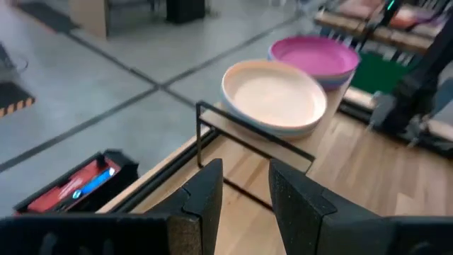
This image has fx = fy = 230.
Please report the distance between the lens and the pale pink plate at 274,95. (in cm) 42.0
Does the end effector have to travel left to line up with the pale pink plate at 274,95? (Y/N) N
